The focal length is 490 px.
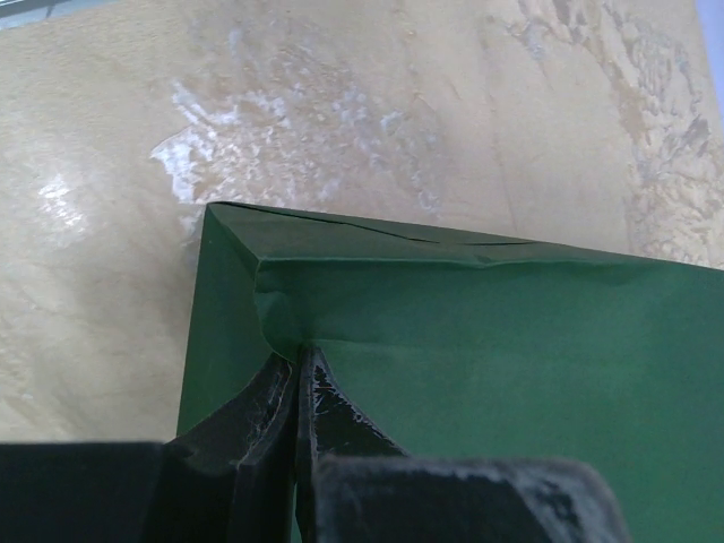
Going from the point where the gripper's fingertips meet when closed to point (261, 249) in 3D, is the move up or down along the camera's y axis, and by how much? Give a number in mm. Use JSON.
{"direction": "up", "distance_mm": 33}

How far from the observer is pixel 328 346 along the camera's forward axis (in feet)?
0.56

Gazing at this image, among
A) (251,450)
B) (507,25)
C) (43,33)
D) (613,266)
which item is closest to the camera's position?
(251,450)

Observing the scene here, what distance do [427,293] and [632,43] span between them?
0.21m

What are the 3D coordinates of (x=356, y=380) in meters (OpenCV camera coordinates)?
(-0.002, 0.038, 0.171)

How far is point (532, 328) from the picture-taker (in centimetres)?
18.8

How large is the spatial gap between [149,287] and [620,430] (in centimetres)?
19.0

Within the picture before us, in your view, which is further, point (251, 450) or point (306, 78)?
point (306, 78)

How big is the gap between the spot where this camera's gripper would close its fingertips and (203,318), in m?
0.04

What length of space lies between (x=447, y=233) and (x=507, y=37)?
11.0 cm

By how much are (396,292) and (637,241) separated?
0.623 ft

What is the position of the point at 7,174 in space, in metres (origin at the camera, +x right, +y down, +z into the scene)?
(-0.116, -0.032, 0.150)

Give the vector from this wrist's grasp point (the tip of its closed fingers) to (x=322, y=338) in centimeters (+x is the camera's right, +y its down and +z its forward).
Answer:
(0.5, -0.2, 2.1)

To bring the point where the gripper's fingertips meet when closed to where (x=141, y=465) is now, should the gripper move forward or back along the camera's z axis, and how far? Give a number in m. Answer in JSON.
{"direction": "back", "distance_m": 0.116}

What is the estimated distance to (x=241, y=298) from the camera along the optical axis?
155 mm

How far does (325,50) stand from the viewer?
0.20 metres

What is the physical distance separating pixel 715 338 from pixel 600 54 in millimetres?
158

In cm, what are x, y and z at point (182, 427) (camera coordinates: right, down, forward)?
(-6.6, 5.7, 17.4)

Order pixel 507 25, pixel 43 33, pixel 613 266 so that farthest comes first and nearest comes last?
pixel 507 25 > pixel 613 266 > pixel 43 33

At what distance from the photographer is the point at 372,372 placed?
0.571 feet

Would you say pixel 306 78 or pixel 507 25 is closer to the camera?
pixel 306 78

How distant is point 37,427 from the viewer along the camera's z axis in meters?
0.16

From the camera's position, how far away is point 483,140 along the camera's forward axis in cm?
23.8

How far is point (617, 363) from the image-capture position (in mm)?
199

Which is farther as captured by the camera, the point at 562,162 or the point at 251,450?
the point at 562,162

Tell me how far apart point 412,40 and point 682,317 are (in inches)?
6.38

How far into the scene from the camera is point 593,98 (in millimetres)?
271
